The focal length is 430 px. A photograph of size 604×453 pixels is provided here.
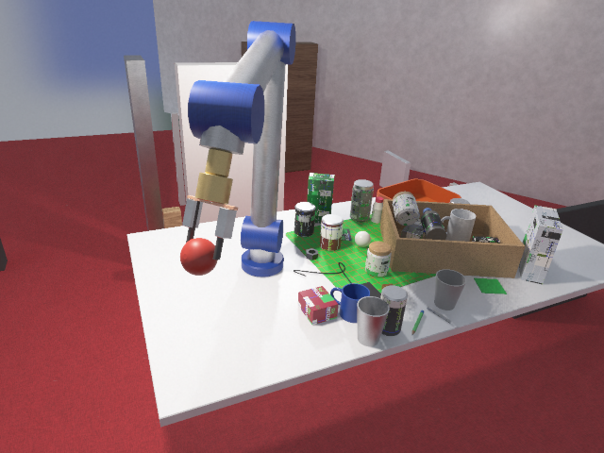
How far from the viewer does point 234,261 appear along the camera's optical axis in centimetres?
142.2

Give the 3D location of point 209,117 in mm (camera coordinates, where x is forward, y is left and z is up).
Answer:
(754, 161, 189)

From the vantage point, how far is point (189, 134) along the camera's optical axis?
2453mm

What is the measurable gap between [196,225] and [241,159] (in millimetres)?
1863

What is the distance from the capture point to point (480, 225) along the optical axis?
5.401ft

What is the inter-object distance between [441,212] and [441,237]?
23.9 centimetres

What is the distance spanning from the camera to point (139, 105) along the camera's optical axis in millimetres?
2249

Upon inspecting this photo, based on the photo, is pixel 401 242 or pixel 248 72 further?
pixel 401 242

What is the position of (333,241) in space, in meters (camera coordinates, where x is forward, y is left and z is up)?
(1.481, -0.108, -0.050)

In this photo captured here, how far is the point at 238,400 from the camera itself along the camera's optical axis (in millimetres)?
965

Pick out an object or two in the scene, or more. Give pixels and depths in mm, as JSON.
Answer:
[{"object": "jar", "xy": [377, 259], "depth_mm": 1342}, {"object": "box", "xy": [317, 305], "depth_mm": 1166}, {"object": "can", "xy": [304, 219], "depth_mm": 1544}, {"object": "cup", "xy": [446, 292], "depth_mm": 1214}]

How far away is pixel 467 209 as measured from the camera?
1.62 metres

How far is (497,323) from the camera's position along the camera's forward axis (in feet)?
8.00

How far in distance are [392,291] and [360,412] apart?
3.238ft

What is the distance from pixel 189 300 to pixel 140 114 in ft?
4.62

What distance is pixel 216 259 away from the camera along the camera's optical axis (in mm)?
784

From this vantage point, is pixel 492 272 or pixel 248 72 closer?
pixel 248 72

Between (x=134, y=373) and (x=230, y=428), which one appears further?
(x=134, y=373)
